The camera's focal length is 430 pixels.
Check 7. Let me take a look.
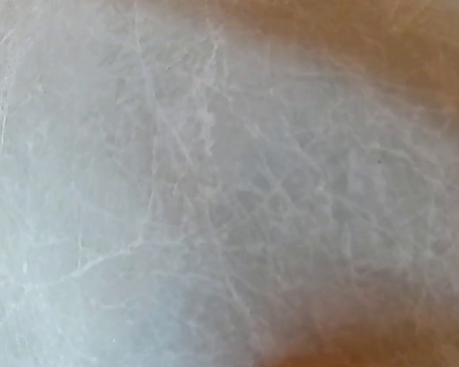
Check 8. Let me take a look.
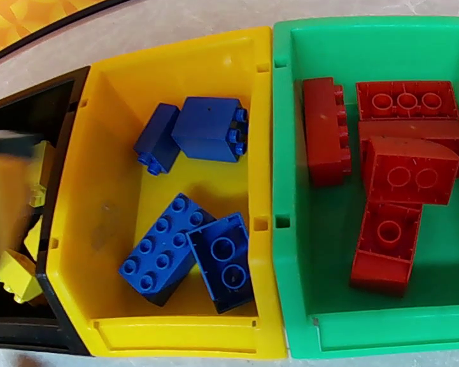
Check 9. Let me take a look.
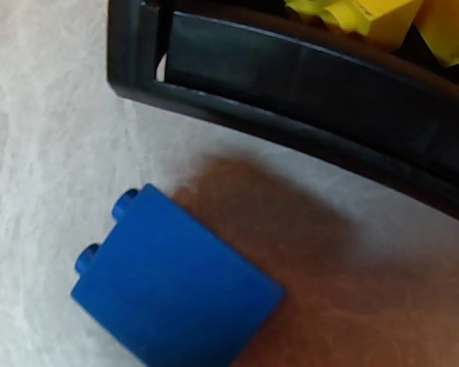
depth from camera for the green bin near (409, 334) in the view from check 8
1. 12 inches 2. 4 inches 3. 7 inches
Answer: 3
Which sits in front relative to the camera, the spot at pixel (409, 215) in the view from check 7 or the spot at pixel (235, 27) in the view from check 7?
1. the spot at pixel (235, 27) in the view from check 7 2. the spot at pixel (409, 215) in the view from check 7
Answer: 2
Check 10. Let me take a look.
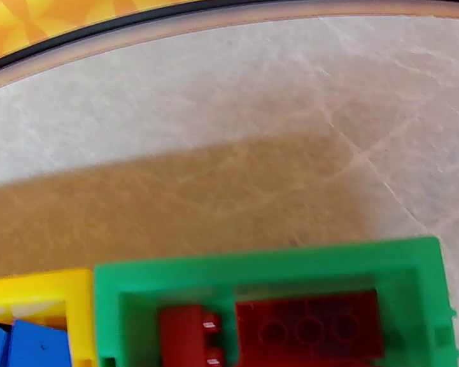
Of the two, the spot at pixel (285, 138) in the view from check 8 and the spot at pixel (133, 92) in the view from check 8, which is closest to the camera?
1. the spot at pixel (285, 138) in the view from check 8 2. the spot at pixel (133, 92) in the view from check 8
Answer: 1
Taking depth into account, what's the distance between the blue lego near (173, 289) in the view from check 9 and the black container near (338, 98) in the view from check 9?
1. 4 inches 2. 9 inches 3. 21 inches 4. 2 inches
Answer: 4
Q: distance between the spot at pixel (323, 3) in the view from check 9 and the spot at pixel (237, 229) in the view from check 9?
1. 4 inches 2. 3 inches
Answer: 2
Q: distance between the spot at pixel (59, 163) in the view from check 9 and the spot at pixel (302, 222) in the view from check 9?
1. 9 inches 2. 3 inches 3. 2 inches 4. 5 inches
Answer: 2
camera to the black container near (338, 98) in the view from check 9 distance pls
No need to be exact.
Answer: 3 inches
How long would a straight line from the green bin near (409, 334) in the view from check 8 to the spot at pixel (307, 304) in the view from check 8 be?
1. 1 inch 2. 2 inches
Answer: 2
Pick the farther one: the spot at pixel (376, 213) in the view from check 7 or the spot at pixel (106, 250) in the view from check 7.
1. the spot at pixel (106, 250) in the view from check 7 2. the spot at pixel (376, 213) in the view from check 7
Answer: 1
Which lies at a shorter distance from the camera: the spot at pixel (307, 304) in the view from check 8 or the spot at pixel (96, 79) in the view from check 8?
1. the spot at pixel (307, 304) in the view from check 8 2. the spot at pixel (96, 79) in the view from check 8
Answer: 1
